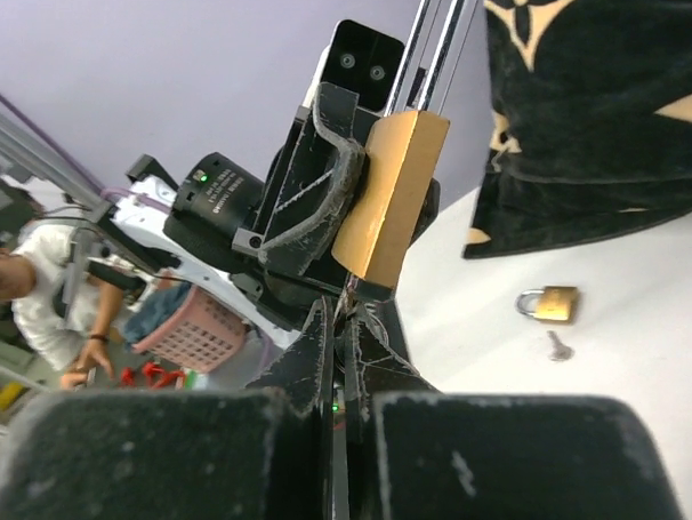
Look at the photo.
Input: How far does the brass padlock at pixel (391, 200) lie from the point of view of this shot? Tell me briefly.
Output: About 10.8 cm.
Input: How far back from the lens is the key at pixel (561, 351)? Tell me briefly.
Output: Maybe 51.1 cm.
Input: For my depth test, please say which of point (579, 56) and point (514, 96) is the farther object. Tell me briefly.
Output: Point (514, 96) is further.
Input: Point (266, 127) or point (629, 261), farther from camera? Tell me briefly.
Output: I'd go with point (266, 127).
Input: For this image, determine the depth of point (46, 1). Tell me briefly.
Output: Depth: 63.2 cm.
Input: Work out how far the key at pixel (561, 351) is from point (159, 47). Tell me briefly.
Output: I get 70.6 cm.
